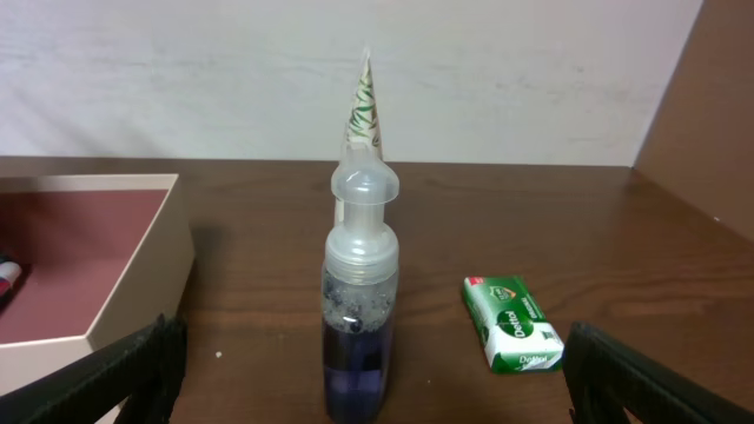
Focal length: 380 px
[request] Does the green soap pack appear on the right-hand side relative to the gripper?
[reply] Yes.
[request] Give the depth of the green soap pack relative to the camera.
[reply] About 28.1 centimeters.
